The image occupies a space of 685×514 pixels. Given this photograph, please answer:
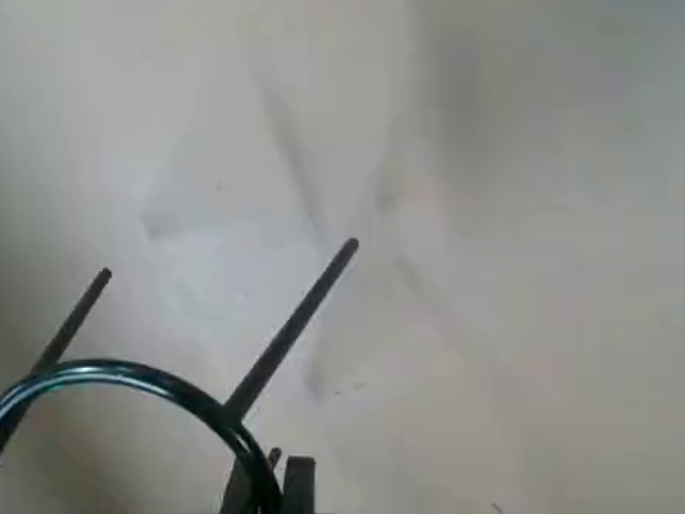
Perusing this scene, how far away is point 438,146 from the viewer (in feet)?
0.833

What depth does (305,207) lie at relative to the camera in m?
0.266

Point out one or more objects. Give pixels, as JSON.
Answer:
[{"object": "black wire tripod", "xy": [112, 437]}]

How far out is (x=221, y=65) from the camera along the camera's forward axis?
24.9 centimetres

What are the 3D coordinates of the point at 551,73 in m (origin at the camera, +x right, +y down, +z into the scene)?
(0.084, -0.074, 0.242)

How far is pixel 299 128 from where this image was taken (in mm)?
255

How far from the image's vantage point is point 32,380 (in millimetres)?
132

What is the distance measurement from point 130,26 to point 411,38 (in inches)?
4.64

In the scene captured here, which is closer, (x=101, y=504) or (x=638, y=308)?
(x=638, y=308)

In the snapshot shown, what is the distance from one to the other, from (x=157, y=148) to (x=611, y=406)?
24.8 cm

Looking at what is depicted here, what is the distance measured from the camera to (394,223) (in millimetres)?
266

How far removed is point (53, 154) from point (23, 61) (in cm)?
4.2

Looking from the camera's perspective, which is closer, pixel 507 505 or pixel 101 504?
pixel 507 505

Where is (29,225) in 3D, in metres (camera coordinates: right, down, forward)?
(-0.153, -0.016, 0.277)

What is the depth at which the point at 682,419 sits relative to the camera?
0.287 meters

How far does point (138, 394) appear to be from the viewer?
0.303 meters

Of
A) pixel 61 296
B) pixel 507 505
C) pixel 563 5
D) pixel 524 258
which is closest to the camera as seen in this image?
pixel 563 5

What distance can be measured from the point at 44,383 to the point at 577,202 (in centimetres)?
21.8
